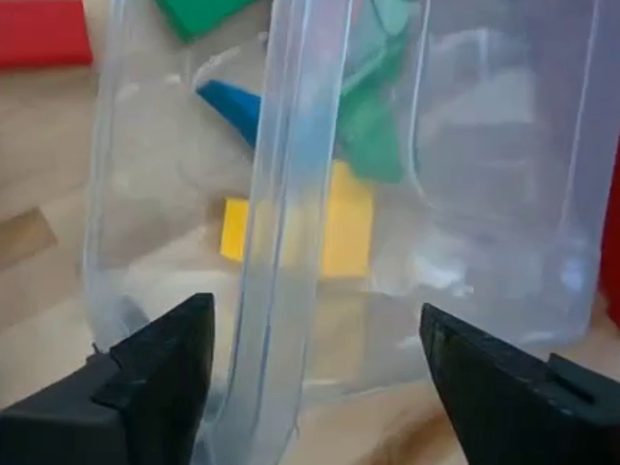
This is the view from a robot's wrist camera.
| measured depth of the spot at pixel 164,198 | 24 cm |
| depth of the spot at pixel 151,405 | 7 cm |
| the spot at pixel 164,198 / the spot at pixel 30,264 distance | 7 cm |
